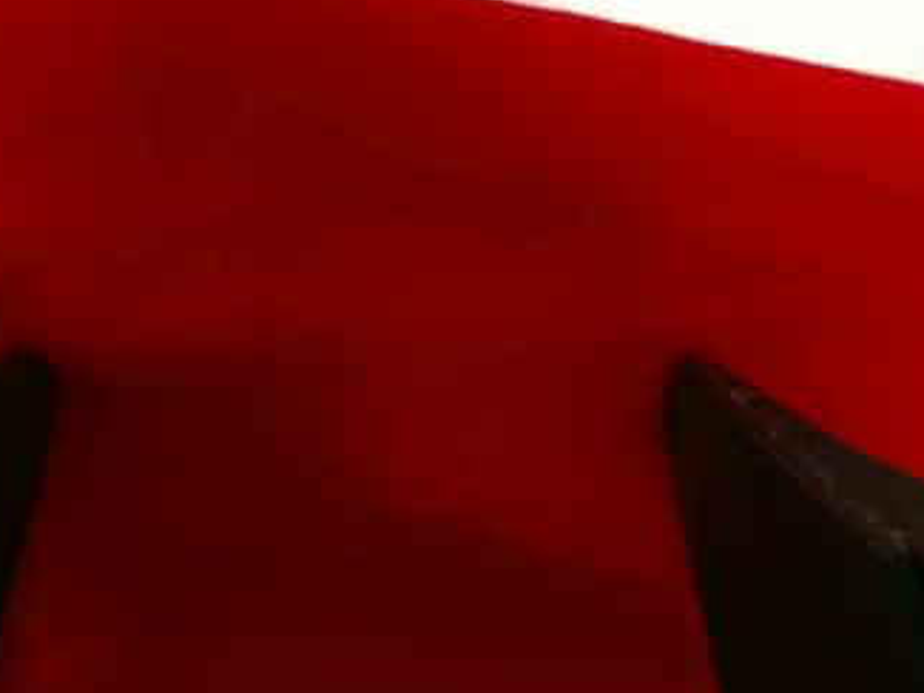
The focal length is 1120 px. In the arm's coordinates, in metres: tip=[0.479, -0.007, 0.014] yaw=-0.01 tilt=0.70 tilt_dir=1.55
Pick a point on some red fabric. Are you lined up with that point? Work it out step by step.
Red fabric: pixel (365, 251)
Spot straight below the gripper: (350, 385)
Gap right in the picture ~ 0.003 m
Gap up in the picture ~ 0.018 m
Picture right, in the arm's axes = (cos(yaw), sin(yaw)) = (cos(-0.01), sin(-0.01)) = (1.000, -0.010)
Picture up, in the arm's axes = (-sin(yaw), cos(yaw)) = (0.010, 1.000)
Move = gap right * picture right + gap up * picture up = 0.003 * (1.000, -0.010) + 0.018 * (0.010, 1.000) = (0.003, 0.018) m
New position = tip + move = (0.479, -0.007) + (0.003, 0.018) = (0.482, 0.011) m
Distance to move = sqrt(0.003**2 + 0.018**2) = 0.018 m
Lined up (within 0.02 m)? 0.018 < 0.02, so yes
